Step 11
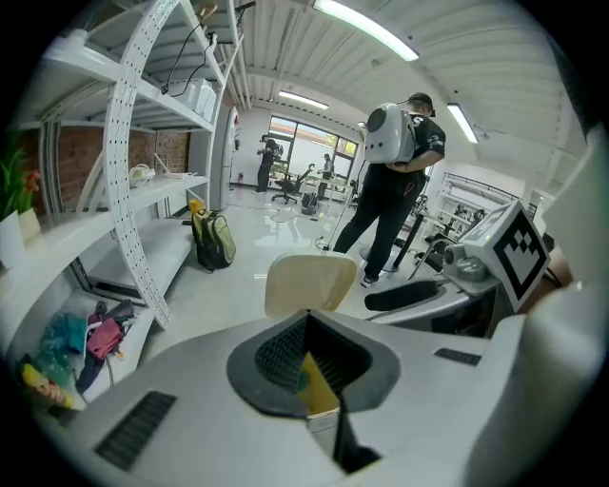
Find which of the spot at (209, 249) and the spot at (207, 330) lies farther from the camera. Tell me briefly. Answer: The spot at (209, 249), I'd say.
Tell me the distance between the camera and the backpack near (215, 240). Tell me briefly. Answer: Looks like 903 mm.
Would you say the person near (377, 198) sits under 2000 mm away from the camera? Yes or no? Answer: Yes.
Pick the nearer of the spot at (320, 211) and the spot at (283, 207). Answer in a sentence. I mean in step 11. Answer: The spot at (283, 207) is closer.
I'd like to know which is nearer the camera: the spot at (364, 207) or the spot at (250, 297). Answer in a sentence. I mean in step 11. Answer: It's the spot at (250, 297).
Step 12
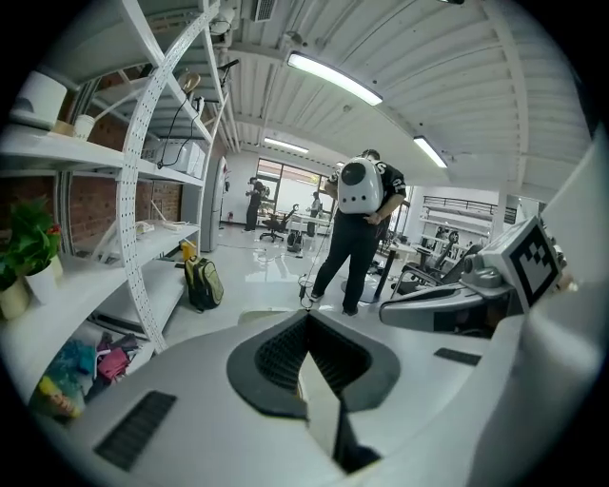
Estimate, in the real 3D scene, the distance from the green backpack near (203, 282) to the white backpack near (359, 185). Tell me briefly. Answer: Best guess: 1363 mm.
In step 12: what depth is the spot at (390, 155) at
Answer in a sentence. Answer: It's roughly 3065 mm from the lens.
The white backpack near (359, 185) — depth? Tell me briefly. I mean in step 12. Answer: About 905 mm.
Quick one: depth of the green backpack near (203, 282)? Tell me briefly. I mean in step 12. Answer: 971 mm, roughly.
